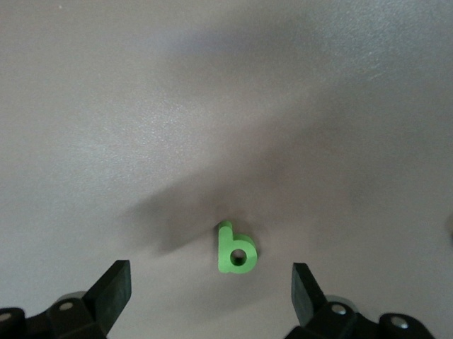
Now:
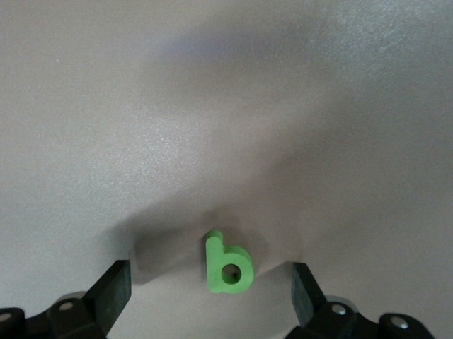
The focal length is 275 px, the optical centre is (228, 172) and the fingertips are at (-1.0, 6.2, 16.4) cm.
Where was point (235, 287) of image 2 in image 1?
[241, 268]
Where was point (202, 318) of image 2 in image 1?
[212, 294]
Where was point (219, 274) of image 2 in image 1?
[228, 257]
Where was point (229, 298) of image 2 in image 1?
[236, 277]
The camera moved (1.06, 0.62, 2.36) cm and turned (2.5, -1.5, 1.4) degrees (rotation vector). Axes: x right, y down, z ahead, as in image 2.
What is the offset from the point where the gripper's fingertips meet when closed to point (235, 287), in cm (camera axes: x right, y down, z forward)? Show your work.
Same point in image 1: (241, 268)
Lens distortion: small
Corrected for the turn = (241, 268) rotated by (-2.5, 1.5, -1.4) degrees = (251, 281)
Disparity in x = 251 - 235 = 16 px
Pixels from centre = 251 - 228 = 23 px
Depth = (focal length * move right - pixels from centre * move ahead) / disparity = (275 * 1.06 - 23 * 2.36) / 16 = (291.5 - 54.28) / 16 = 237.22 / 16 = 14.8 cm
Right of the camera = (x - centre x) * depth / focal length = (235 - 228) * 14.8 / 275 = 0.4 cm
Down from the camera = (y - centre y) * depth / focal length = (287 - 172) * 14.8 / 275 = 6.2 cm
Offset = (right, down, depth) - fingertips = (0.4, 6.2, 14.8) - (-1.0, 6.2, 16.4) = (1.4, 0.0, -1.6) cm
Between the fingers? yes
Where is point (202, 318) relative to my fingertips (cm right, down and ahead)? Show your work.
Same point in image 1: (212, 294)
Lens distortion: small
Corrected for the turn = (212, 294) rotated by (-2.5, 1.5, -1.4) degrees = (222, 309)
Disparity in x = 222 - 202 = 20 px
Pixels from centre = 222 - 228 = -6 px
Depth = (focal length * move right - pixels from centre * move ahead) / disparity = (275 * 1.06 - (-6) * 2.36) / 20 = (291.5 - (-14.16)) / 20 = 305.66 / 20 = 15.3 cm
Right of the camera = (x - centre x) * depth / focal length = (202 - 228) * 15.3 / 275 = -1.4 cm
Down from the camera = (y - centre y) * depth / focal length = (318 - 172) * 15.3 / 275 = 8.1 cm
Offset = (right, down, depth) - fingertips = (-1.4, 8.1, 15.3) - (-1.0, 6.2, 16.4) = (-0.4, 1.9, -1.1) cm
Between the fingers? no
